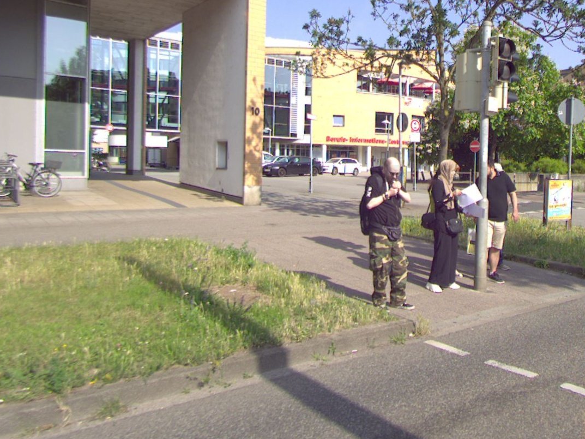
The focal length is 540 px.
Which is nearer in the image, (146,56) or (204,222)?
(204,222)

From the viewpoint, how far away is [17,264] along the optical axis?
25.6ft

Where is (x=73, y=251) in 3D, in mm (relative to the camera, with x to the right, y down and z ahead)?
(-3183, 426, 8687)

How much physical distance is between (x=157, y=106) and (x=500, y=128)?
31.9 metres

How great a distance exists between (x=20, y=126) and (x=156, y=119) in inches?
1284

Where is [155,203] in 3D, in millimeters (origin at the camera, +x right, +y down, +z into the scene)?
(-3739, -477, 15834)

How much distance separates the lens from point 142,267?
24.8ft

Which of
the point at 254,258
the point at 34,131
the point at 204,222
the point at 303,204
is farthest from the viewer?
the point at 34,131

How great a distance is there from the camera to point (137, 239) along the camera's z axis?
9.55m

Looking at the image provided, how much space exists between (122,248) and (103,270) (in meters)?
1.62

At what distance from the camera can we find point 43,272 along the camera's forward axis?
7400 millimetres

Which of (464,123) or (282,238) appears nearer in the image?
(282,238)

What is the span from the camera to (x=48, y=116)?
18097 millimetres

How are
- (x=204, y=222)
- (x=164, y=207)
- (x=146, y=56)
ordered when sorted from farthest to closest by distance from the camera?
(x=146, y=56)
(x=164, y=207)
(x=204, y=222)

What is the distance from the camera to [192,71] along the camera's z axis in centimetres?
1955

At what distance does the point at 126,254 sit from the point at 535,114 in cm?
2475

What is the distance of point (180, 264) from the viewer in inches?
300

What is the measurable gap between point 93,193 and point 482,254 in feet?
45.2

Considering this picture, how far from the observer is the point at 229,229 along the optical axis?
37.6ft

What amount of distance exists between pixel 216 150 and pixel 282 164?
19.0 m

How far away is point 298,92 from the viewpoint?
56.6 meters

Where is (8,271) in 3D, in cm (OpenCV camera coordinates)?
(-345, 58, 740)

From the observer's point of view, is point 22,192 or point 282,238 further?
point 22,192
